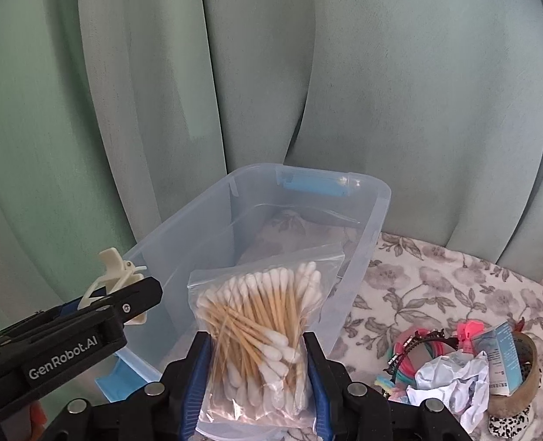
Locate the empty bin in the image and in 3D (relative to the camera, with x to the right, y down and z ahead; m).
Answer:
[291, 240], at (0.032, 0.032, 0.428)

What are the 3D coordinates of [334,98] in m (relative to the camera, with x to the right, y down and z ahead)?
(0.084, -0.166, 0.325)

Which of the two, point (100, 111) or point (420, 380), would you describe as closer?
point (420, 380)

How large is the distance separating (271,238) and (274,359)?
347mm

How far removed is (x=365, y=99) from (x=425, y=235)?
250mm

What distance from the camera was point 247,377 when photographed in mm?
92

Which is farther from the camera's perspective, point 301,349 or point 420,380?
point 420,380

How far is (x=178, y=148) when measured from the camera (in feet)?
1.056

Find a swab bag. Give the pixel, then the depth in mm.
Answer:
(261, 318), 110 mm

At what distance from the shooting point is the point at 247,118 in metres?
0.366

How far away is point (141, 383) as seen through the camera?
0.152 m

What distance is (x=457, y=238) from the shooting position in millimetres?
364

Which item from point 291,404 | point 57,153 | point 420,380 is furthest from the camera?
point 57,153

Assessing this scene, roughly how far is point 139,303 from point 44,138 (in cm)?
25.9

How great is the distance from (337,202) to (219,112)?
8.13 inches

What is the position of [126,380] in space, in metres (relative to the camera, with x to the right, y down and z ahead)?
(-0.111, 0.118, 0.153)

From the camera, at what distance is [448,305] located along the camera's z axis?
0.311 metres

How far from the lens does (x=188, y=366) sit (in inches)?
3.12

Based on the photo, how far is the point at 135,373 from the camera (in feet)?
0.517
